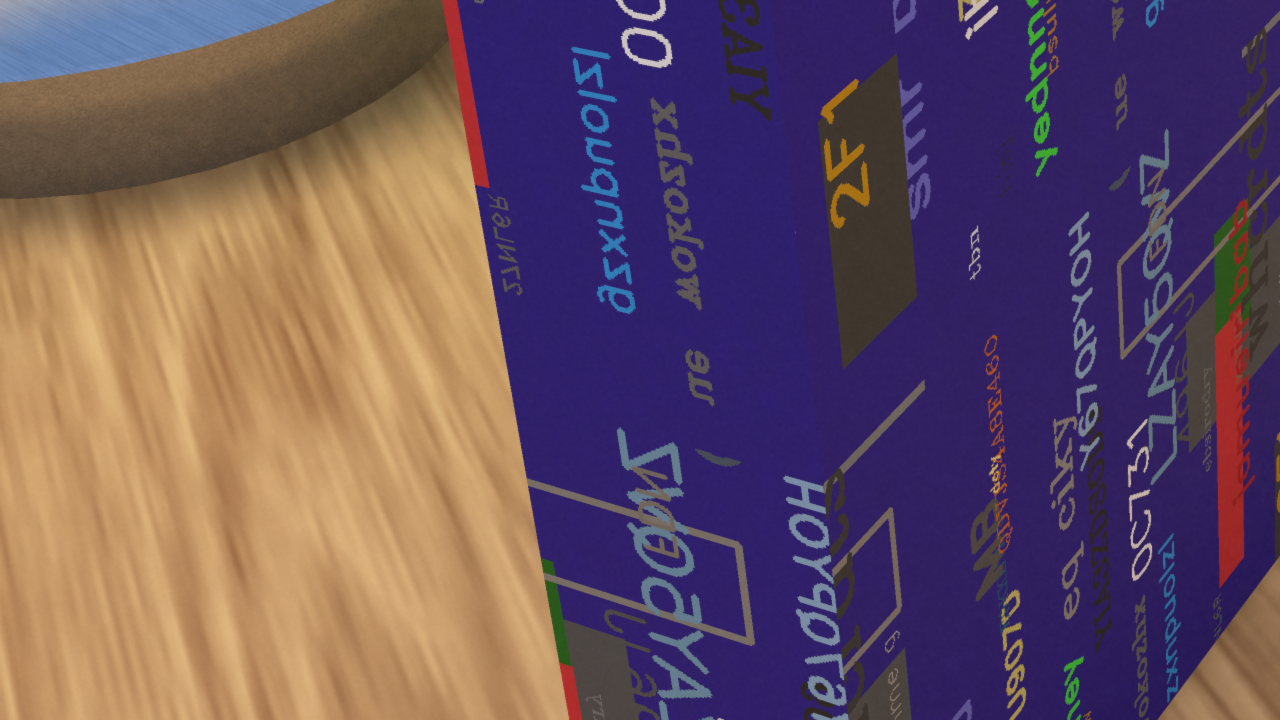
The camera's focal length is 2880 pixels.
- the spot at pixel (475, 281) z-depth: 67.3 cm
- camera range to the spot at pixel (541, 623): 56.0 cm
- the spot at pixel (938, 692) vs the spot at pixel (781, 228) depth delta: 6.6 cm
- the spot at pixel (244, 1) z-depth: 81.0 cm
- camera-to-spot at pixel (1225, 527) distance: 52.1 cm
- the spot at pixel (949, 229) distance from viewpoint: 40.3 cm
